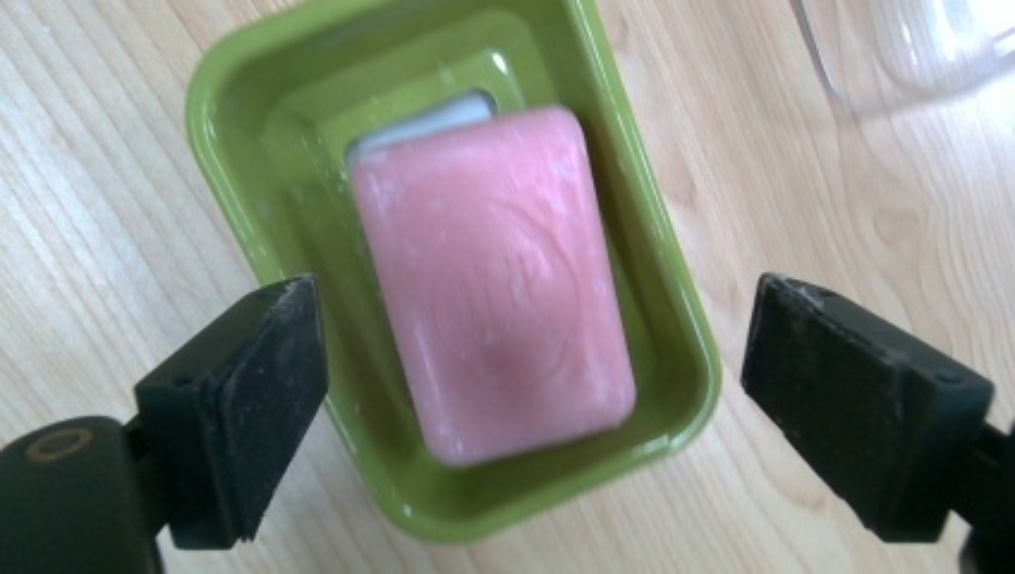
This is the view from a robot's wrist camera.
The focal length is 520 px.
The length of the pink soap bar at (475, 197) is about 0.072 meters.
